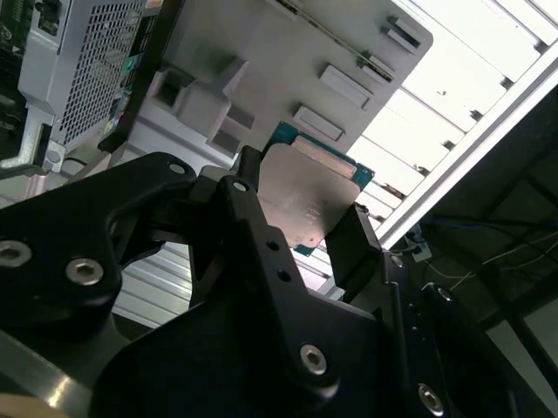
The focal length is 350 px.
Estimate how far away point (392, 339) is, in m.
0.080
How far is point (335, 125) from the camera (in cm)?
36.6
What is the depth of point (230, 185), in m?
0.105
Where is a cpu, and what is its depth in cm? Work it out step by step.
Location: (307, 187)
Opposite edges: (261, 166), (342, 215)
Apparent size = sqrt((342 - 261)^2 + (215 - 166)^2) = 95 px
Physical size ≈ 4.1 cm
Depth = focal length * physical size / apparent size = 350 * 4.1 / 95 = 15.1 cm
